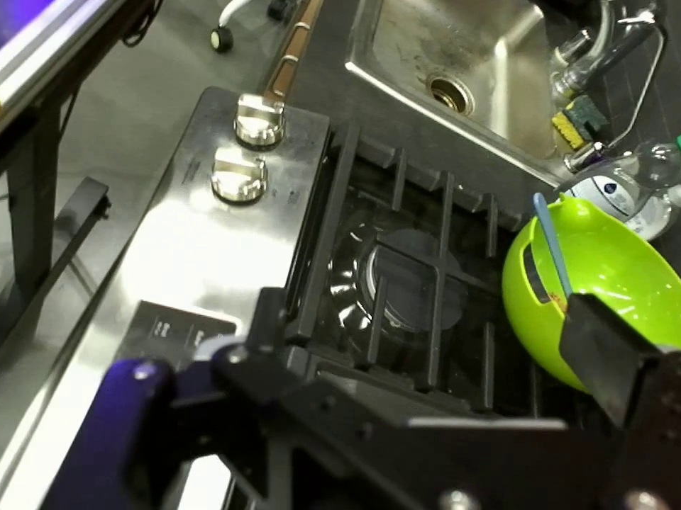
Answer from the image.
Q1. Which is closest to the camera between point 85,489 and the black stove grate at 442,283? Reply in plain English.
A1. Point 85,489 and the black stove grate at 442,283 differ in depth, and the closer of them is point 85,489.

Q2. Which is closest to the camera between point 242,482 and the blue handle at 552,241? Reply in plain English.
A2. Point 242,482 and the blue handle at 552,241 differ in depth, and the closer of them is point 242,482.

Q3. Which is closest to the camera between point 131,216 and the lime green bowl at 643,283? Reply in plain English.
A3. Point 131,216 and the lime green bowl at 643,283 differ in depth, and the closer of them is the lime green bowl at 643,283.

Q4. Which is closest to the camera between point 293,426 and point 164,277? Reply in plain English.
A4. Point 293,426 and point 164,277 differ in depth, and the closer of them is point 293,426.

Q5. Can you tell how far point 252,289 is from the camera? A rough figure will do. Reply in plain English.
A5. Looking through the camera, point 252,289 is about 44 centimeters away.

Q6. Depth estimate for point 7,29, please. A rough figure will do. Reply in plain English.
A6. The image puts point 7,29 at a depth of 36 centimeters.

